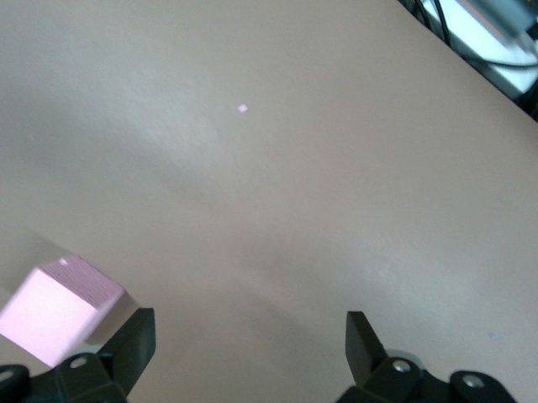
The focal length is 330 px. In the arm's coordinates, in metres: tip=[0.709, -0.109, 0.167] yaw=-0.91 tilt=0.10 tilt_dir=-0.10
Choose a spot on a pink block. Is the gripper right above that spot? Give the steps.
Pink block: at (64, 298)
Where the gripper would land: (250, 263)
Error right in the image ~ -0.156 m
Error up in the image ~ -0.015 m
Image right, in the arm's axes = (cos(yaw), sin(yaw)) = (cos(-0.91), sin(-0.91)) = (0.614, -0.790)
Image up, in the arm's axes = (-sin(yaw), cos(yaw)) = (0.790, 0.614)
Move = error right * image right + error up * image up = -0.156 * (0.614, -0.790) + (-0.015) * (0.790, 0.614) = (-0.108, 0.114) m
Goal = tip + move = (0.709, -0.109) + (-0.108, 0.114) = (0.601, 0.005) m
Distance to move = sqrt((-0.108)**2 + 0.114**2) = 0.157 m
Lined up (within 0.02 m)? 0.157 >= 0.02, so no
